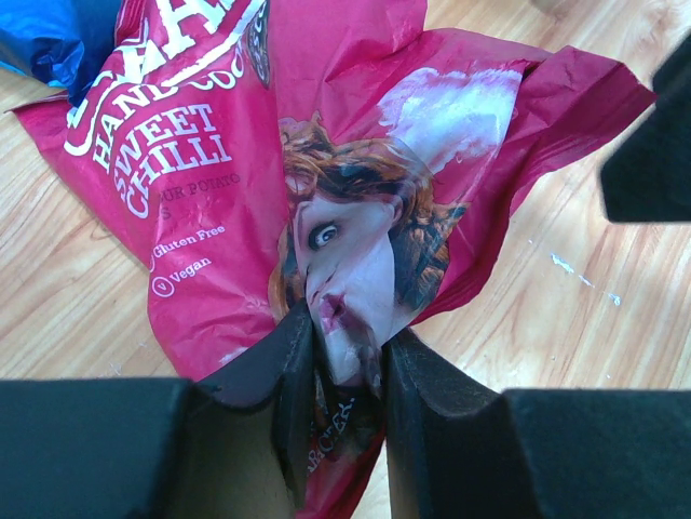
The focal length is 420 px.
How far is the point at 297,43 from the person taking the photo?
120 millimetres

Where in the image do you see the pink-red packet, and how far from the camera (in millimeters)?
(216, 195), 155 millimeters

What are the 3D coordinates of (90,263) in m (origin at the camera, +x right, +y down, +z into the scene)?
(-0.114, 0.000, 0.182)

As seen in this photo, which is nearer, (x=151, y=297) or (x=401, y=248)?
(x=401, y=248)

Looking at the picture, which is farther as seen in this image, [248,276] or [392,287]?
[248,276]

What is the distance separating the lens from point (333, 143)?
0.105 metres

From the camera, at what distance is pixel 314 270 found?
0.112 m

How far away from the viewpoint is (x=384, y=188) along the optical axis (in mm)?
100

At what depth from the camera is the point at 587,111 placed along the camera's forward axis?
87 mm

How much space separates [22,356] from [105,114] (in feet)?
0.336

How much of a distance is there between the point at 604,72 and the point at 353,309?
0.242 ft

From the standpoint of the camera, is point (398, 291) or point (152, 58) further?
point (152, 58)

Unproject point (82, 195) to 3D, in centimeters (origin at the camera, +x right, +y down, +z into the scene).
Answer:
(-11.2, -2.8, 17.4)

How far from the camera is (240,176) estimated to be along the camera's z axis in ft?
0.522

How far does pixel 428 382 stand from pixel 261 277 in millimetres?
83

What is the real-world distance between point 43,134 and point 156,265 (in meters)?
0.099

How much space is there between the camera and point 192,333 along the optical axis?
0.476 feet

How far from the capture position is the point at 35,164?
0.190 meters
